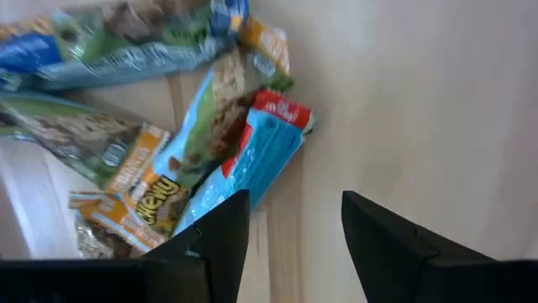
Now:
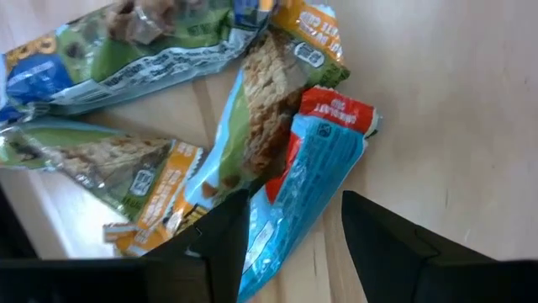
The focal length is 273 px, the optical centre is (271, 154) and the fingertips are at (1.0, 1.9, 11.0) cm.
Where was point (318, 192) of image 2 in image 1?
[264, 171]
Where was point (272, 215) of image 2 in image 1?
[225, 188]
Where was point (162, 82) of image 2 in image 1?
[142, 73]
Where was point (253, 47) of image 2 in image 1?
[222, 54]
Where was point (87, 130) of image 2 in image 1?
[67, 105]
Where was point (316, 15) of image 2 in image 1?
[272, 37]
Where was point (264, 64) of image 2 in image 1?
[229, 67]
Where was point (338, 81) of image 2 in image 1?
[284, 87]
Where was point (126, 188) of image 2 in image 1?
[99, 159]
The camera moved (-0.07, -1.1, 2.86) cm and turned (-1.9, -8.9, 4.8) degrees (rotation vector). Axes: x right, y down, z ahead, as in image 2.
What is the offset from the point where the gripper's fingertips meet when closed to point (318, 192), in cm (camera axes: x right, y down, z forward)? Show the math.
Same point in image 1: (264, 171)
Lens distortion: small
With the camera's turn undone = (264, 171) rotated by (1.9, 8.9, -4.8) degrees = (308, 161)
Shift in y = 161 - 192 = -31 px
Pixels from centre = 161 - 154 = 7 px
Depth = (focal length * move down - pixels from centre * move ahead) / shift = (273 * (-1.1) - 7 * 2.86) / (-31) = (-300.3 - 20.02) / (-31) = -320.32 / (-31) = 10.3 cm
Right of the camera = (x - centre x) * depth / focal length = (318 - 271) * 10.3 / 273 = 1.8 cm
Down from the camera = (y - centre y) * depth / focal length = (192 - 154) * 10.3 / 273 = 1.4 cm
Offset = (right, down, depth) - fingertips = (1.8, 1.4, 10.3) - (1.0, 1.9, 11.0) = (0.8, -0.5, -0.7) cm
Between the fingers? yes
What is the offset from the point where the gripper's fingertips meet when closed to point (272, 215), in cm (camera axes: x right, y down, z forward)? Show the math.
Same point in image 1: (225, 188)
Lens distortion: small
With the camera's turn undone = (225, 188) rotated by (1.9, 8.9, -4.8) degrees = (270, 180)
Shift in y = 180 - 215 = -35 px
Pixels from centre = 180 - 154 = 26 px
Depth = (focal length * move down - pixels from centre * move ahead) / shift = (273 * (-1.1) - 26 * 2.86) / (-35) = (-300.3 - 74.36) / (-35) = -374.66 / (-35) = 10.7 cm
Right of the camera = (x - centre x) * depth / focal length = (272 - 271) * 10.7 / 273 = 0.0 cm
Down from the camera = (y - centre y) * depth / focal length = (215 - 154) * 10.7 / 273 = 2.4 cm
Offset = (right, down, depth) - fingertips = (0.0, 2.4, 10.7) - (1.0, 1.9, 11.0) = (-1.0, 0.5, -0.3) cm
Between the fingers? yes
